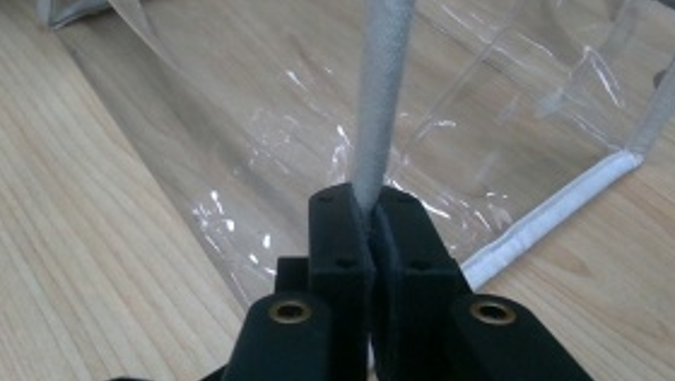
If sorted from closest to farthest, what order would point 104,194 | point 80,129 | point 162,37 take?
point 104,194 → point 80,129 → point 162,37

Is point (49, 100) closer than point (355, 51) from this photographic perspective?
Yes

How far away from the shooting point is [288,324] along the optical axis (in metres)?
0.071

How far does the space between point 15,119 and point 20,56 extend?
4.9 cm

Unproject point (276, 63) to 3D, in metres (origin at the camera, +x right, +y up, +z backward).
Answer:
(-0.033, 0.066, -0.276)

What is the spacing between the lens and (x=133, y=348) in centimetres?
16.5

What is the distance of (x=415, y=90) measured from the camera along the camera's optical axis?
0.276m

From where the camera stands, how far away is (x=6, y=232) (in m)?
0.187

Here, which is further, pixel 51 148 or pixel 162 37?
pixel 162 37

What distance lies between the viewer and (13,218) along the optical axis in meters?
0.191

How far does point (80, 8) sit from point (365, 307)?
0.267 m

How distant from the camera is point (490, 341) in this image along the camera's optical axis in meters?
0.068

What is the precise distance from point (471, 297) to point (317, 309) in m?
0.023

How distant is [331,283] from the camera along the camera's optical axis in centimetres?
8.0

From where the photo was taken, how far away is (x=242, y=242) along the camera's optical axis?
198 mm

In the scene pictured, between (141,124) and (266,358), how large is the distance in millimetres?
196

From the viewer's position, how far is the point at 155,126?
0.234 meters

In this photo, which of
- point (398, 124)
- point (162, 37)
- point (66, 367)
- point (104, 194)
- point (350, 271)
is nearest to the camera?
point (350, 271)

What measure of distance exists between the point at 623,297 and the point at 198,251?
0.534ft

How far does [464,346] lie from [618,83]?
0.281 metres

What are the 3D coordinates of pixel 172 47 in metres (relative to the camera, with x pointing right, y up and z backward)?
(-0.088, 0.076, -0.275)

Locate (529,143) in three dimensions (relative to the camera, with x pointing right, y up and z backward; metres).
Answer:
(0.092, 0.022, -0.259)
